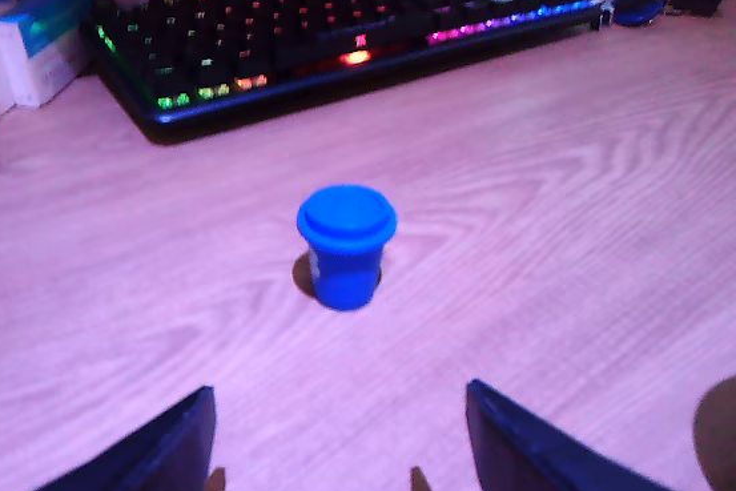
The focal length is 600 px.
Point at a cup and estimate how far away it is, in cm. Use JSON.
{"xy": [346, 222], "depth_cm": 20.8}
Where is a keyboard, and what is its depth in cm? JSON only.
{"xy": [225, 44], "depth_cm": 35.1}
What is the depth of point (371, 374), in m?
0.213
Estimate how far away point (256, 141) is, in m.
0.343
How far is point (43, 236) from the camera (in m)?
0.276
